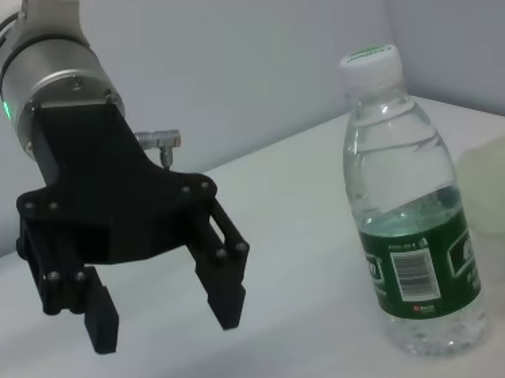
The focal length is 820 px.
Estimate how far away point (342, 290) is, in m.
0.581
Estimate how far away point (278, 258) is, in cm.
66.2
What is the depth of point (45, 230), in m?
0.359
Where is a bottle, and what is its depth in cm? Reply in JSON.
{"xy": [397, 166], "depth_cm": 44.0}
